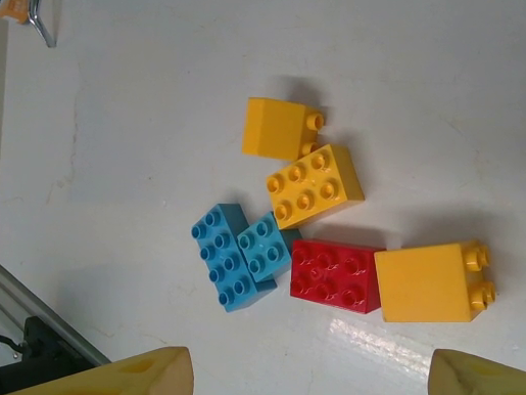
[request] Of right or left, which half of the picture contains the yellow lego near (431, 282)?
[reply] Right.
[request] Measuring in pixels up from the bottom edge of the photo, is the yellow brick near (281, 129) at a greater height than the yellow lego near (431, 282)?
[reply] Yes.
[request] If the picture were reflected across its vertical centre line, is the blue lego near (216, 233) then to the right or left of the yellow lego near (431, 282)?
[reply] Right.
